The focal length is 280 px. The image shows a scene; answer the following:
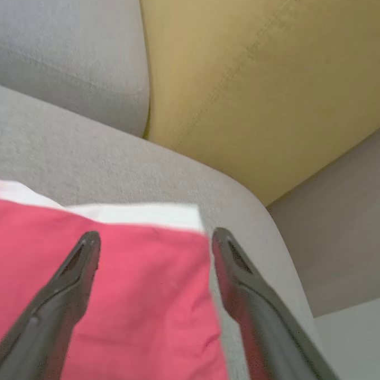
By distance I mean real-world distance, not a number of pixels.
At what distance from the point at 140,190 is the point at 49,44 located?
10.81 inches

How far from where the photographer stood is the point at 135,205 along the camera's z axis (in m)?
0.247

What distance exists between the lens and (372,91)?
42.2 centimetres

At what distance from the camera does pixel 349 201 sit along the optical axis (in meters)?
0.504

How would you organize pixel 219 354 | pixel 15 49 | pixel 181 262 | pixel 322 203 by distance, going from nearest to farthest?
pixel 219 354 < pixel 181 262 < pixel 15 49 < pixel 322 203

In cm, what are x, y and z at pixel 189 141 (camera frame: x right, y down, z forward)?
(-0.2, -7.5, 45.1)

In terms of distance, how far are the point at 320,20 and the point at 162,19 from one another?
0.339m

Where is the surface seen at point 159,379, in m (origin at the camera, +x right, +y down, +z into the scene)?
(-0.018, 0.117, 0.160)

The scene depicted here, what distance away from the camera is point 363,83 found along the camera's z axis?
40.9 centimetres

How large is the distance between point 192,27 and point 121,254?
39.8 centimetres

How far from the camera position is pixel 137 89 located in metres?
0.468

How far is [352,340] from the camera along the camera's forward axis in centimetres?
67.4

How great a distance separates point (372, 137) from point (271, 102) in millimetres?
213

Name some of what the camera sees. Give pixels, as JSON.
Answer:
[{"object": "white band", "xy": [137, 214]}]

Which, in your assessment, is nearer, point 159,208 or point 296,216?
point 159,208

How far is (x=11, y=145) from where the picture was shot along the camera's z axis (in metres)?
0.208

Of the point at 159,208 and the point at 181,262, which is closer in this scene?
the point at 181,262

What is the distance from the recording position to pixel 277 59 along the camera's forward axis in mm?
366
